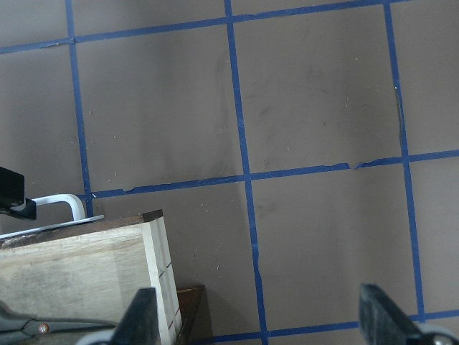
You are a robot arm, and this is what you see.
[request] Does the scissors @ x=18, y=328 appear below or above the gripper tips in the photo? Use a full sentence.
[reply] In the photo, the scissors @ x=18, y=328 is below the gripper tips.
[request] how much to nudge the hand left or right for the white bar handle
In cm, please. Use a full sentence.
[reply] Seen from the wrist camera, the white bar handle is offset from the fingertips by 22.2cm left.
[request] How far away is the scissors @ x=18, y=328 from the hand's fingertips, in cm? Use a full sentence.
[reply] Measured at the fingertips, my distance to the scissors @ x=18, y=328 is 35.1cm.
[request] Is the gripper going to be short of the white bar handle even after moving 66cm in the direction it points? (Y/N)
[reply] N
